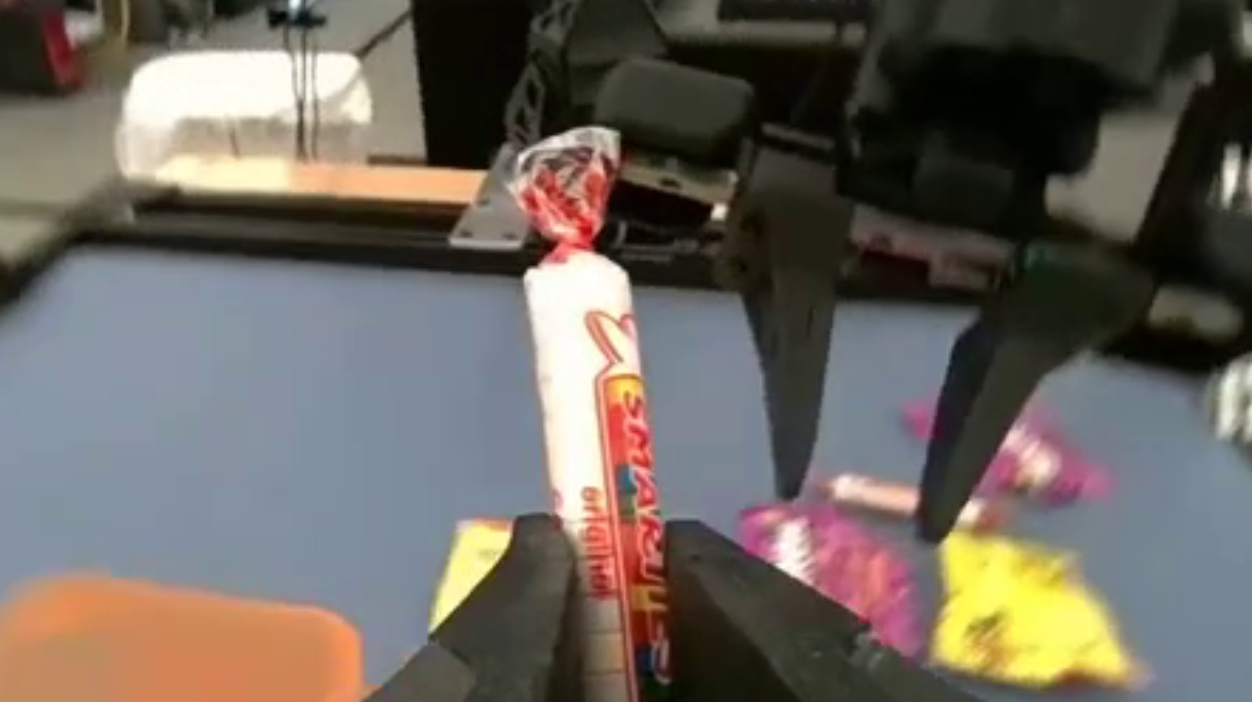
Q1. Camera distance of the yellow packet @ (1023,632)? Roughly is fine. Don't use digits.
A1. Three hundred fifty millimetres

Q2. For a 150 millimetres opening, is the yellow packet @ (1023,632) narrow enough? Reply YES or NO.
A2. YES

